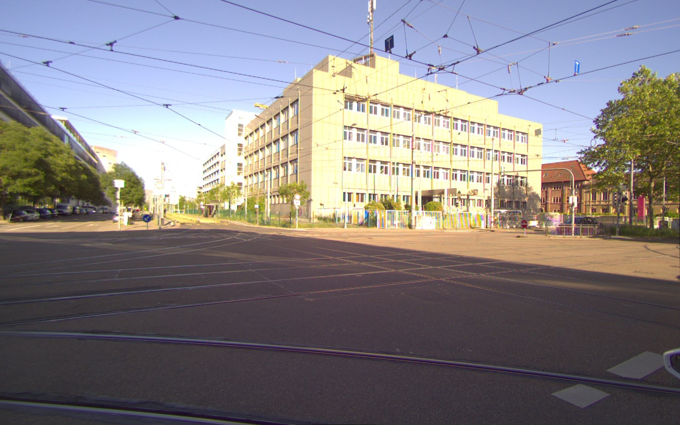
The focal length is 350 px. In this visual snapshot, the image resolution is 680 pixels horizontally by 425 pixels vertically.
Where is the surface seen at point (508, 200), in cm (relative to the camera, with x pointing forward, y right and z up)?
(7512, 3561, 307)

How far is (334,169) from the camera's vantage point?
175 ft

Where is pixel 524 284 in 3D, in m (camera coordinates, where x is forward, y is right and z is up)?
(7.81, 4.07, -1.50)

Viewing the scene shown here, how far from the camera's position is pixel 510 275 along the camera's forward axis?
9.07 meters

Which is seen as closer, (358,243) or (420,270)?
(420,270)

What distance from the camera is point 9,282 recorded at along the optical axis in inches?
311

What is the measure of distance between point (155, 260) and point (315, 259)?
5.29m

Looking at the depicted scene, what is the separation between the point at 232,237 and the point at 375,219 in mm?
18436

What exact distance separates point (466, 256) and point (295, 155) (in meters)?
45.6

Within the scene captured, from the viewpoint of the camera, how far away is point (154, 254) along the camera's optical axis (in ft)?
44.3

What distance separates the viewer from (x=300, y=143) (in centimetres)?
5436

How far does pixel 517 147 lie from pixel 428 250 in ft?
234

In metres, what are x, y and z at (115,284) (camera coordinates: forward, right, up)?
(7.94, -5.17, -1.51)

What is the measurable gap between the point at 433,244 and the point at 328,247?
18.9 ft

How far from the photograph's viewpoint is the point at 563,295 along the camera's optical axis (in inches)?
270

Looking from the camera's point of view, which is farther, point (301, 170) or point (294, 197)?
point (301, 170)

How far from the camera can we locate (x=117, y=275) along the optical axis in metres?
8.99

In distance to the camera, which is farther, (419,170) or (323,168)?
(419,170)

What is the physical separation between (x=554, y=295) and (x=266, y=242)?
14743 millimetres

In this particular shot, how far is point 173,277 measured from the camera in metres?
8.67

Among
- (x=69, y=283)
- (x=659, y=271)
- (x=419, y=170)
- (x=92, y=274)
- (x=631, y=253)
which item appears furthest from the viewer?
(x=419, y=170)

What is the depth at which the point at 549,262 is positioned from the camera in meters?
11.5

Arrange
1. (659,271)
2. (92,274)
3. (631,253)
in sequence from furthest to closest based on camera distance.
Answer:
1. (631,253)
2. (659,271)
3. (92,274)
